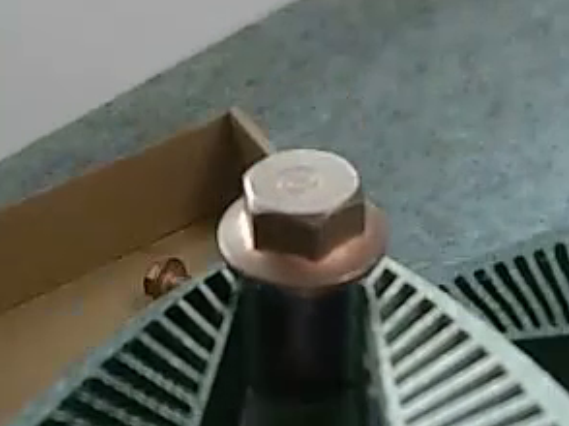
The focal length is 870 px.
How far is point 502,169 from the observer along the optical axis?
0.393 metres

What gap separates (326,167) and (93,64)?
424 millimetres

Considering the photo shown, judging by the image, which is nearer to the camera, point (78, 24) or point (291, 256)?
point (291, 256)

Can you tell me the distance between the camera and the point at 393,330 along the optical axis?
4.16 inches

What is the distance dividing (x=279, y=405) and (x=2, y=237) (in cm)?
28.4

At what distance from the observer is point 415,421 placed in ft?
0.297

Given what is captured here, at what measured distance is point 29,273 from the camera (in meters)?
0.395

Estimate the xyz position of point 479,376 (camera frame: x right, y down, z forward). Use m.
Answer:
(0.021, 0.018, 0.096)

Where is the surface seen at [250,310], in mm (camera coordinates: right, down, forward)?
(-4, 13, 117)

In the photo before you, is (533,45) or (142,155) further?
(533,45)

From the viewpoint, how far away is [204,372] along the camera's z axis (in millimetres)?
107

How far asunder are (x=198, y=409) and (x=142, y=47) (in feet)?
1.480

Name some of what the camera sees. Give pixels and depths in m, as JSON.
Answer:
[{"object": "black cylindrical sleeve", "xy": [302, 334], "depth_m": 0.116}]

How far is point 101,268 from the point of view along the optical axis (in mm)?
406

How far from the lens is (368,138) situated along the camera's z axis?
43.9 cm

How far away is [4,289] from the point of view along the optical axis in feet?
1.292

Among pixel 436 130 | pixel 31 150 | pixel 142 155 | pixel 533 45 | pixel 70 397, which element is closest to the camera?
pixel 70 397

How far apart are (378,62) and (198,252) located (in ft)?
0.551
